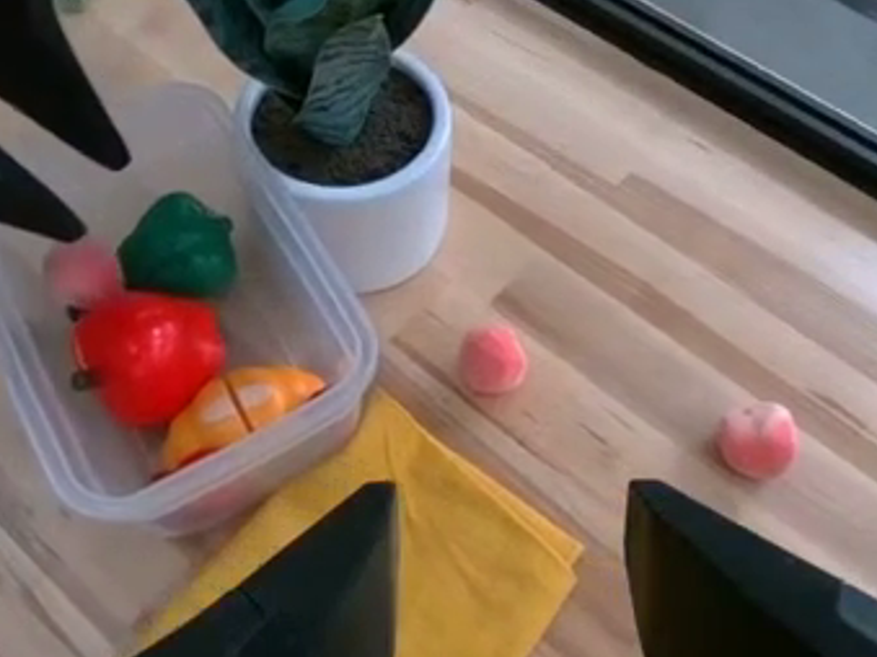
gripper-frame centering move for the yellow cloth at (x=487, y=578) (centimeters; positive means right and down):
1, 14
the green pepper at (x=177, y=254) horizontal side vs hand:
left
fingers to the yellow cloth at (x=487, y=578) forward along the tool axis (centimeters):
19
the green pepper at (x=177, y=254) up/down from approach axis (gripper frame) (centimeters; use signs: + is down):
3
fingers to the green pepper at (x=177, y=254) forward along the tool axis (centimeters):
27
